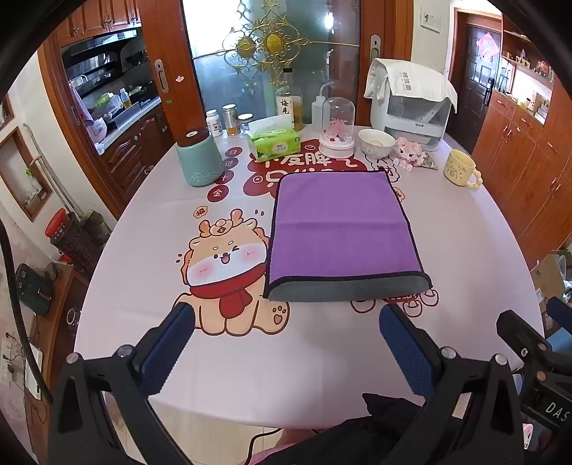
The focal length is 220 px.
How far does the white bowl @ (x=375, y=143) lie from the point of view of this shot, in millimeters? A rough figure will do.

about 565 mm

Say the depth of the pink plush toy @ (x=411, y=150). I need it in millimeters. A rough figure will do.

about 507 mm

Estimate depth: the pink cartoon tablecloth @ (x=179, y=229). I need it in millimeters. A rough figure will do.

about 465 mm

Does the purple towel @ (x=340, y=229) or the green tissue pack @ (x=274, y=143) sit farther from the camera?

the green tissue pack

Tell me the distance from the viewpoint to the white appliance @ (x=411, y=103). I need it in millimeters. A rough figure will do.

about 509 mm

